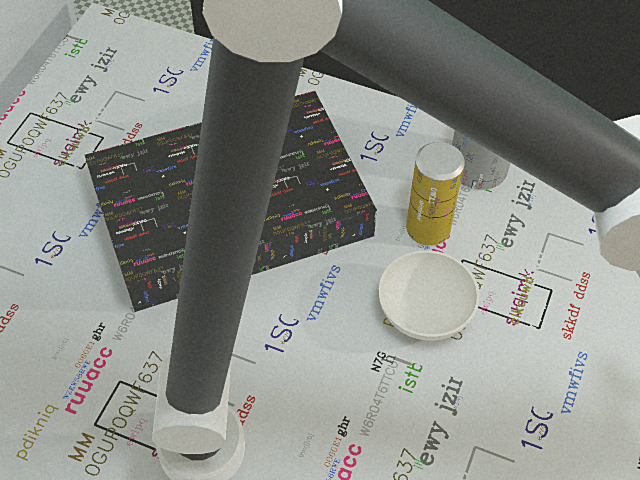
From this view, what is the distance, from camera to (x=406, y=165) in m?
1.238

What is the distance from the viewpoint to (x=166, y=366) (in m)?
0.927

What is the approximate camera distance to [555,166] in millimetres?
571

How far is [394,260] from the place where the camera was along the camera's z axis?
111.1 cm

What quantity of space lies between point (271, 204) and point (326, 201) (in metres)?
0.063

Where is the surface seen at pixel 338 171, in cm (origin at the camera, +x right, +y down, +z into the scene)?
(2.2, -8.0, 116.1)

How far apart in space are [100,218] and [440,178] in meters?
0.413

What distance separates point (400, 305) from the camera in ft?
3.668

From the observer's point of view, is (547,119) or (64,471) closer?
(547,119)

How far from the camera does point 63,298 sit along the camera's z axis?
3.685 feet

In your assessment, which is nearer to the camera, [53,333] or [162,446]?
[162,446]

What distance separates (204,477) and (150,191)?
13.54 inches

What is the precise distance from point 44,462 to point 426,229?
48.5cm

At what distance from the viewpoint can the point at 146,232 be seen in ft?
3.637

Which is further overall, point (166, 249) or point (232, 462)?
point (166, 249)

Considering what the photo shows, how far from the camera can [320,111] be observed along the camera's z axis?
121.3 cm

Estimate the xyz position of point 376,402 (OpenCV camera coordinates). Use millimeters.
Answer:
(60, 173, 1055)
